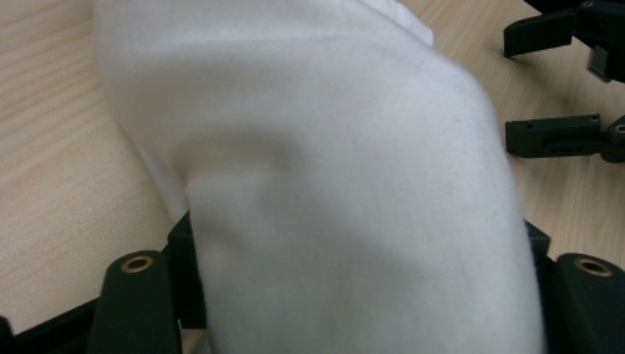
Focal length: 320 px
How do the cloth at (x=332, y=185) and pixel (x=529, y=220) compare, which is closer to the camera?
the cloth at (x=332, y=185)
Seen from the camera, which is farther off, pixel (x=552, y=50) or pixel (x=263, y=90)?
pixel (x=552, y=50)
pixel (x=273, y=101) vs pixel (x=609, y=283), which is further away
pixel (x=273, y=101)
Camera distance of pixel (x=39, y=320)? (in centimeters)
9.5 cm
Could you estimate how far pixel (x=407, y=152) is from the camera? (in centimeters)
6.9 cm
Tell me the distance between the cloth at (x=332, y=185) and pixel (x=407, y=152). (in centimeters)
1.8 cm
